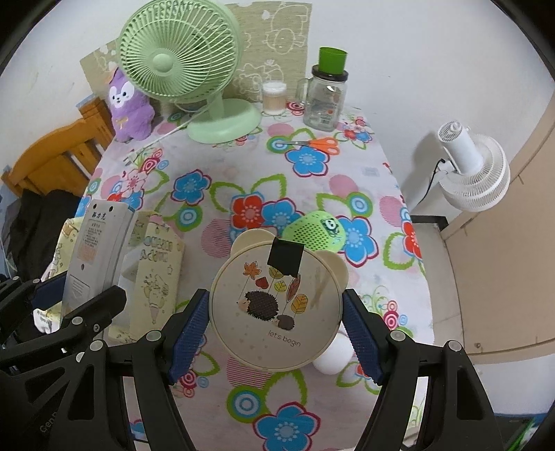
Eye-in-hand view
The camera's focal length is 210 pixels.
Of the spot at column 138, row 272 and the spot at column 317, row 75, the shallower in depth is the spot at column 138, row 272.
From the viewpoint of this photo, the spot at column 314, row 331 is 0.11m away.
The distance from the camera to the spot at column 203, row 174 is 0.37m.
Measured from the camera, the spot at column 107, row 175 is 0.38m away.
